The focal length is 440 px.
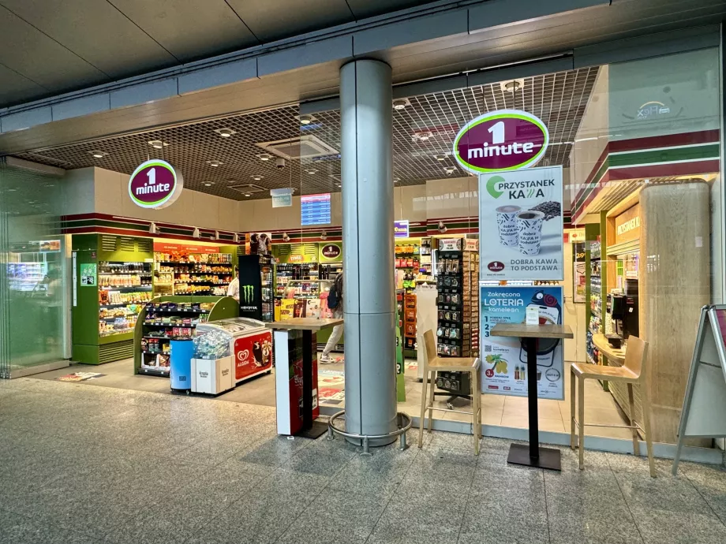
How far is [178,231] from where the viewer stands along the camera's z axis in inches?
375

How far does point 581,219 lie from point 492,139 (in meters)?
2.38

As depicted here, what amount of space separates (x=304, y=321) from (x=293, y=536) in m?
2.11

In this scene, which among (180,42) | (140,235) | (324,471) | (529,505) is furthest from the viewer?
(140,235)

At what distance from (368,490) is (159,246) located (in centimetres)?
855

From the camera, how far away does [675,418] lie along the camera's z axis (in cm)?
358

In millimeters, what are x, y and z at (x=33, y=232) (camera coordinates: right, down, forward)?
(-5572, -674, 7387)

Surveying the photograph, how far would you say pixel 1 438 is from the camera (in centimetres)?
413

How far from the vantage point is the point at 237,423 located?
4477mm

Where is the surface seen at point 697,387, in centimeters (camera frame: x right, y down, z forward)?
(239, 83, 313)

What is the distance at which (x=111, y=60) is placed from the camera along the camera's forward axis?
177 inches

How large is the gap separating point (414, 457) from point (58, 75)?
5412 mm

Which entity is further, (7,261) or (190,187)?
(190,187)

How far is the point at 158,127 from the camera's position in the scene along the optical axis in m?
5.64

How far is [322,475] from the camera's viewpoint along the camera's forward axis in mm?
3273

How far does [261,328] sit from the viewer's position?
6676 mm

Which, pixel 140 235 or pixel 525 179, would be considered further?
pixel 140 235

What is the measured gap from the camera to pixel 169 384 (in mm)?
6332

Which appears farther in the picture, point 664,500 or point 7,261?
point 7,261

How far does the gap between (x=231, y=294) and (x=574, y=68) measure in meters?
7.50

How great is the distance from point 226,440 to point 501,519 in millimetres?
2500

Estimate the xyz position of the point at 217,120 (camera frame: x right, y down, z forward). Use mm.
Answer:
(-1867, -1948, 5602)

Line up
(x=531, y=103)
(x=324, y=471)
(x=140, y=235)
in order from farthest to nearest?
(x=140, y=235), (x=531, y=103), (x=324, y=471)
